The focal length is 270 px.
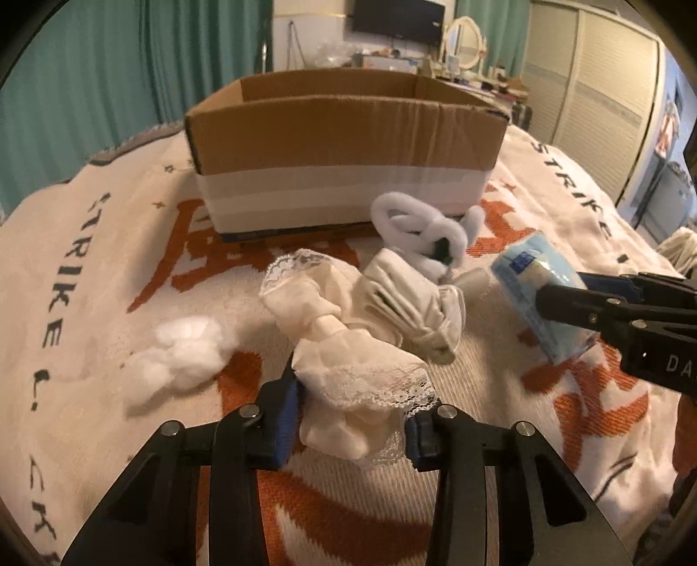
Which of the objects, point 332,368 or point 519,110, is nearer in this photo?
point 332,368

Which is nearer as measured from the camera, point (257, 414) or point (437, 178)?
point (257, 414)

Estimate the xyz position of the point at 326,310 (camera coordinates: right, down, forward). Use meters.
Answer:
(-0.008, 0.007, 0.104)

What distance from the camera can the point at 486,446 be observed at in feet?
0.195

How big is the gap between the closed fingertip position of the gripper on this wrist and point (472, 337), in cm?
7.7

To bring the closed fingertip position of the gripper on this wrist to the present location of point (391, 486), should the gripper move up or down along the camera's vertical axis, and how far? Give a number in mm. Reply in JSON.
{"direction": "down", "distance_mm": 56}

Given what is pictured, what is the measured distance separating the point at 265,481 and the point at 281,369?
0.207 ft

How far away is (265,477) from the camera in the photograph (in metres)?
0.107

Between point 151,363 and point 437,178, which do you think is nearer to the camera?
point 151,363

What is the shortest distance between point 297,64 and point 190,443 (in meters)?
2.156

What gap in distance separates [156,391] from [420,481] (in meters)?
0.139

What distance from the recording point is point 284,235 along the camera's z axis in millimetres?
194

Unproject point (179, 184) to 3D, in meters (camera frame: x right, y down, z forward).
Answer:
(-0.192, -0.125, 0.250)

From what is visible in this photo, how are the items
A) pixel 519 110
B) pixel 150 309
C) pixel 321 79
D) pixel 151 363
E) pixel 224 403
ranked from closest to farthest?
pixel 151 363, pixel 224 403, pixel 150 309, pixel 321 79, pixel 519 110

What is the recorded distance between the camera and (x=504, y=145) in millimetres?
345

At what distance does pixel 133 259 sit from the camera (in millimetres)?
187

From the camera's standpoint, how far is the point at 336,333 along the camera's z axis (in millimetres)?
97

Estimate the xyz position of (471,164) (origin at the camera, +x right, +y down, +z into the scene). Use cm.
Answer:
(8.9, -9.1, 16.0)

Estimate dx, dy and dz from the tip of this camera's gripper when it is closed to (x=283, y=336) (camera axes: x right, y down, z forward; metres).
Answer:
(-0.036, -0.009, 0.024)

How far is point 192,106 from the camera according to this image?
1.395 metres

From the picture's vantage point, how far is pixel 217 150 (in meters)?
0.124

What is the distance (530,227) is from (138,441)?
14.69 inches

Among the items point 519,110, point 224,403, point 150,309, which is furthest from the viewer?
point 519,110

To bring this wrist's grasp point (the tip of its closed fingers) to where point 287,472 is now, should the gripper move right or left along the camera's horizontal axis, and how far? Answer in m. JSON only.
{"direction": "left", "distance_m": 0.028}

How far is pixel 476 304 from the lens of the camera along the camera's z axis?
0.161 meters

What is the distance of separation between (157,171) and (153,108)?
1.877 m

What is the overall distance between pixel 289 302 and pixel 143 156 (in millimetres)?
412
